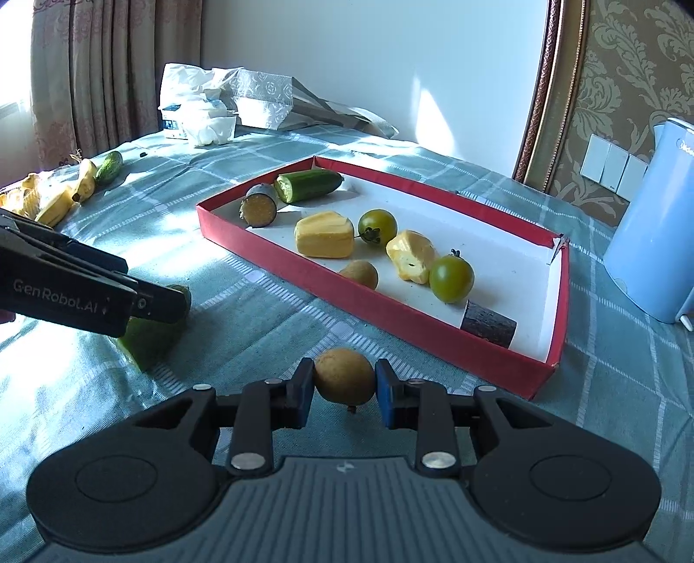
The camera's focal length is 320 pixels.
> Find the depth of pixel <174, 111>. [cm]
about 55.9 cm
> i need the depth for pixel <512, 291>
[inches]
about 10.2 in
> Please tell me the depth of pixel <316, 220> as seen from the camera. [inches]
about 10.9 in
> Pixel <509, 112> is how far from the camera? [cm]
about 56.9 cm
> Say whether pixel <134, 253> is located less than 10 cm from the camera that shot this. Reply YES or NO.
NO
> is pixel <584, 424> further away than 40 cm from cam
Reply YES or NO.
NO
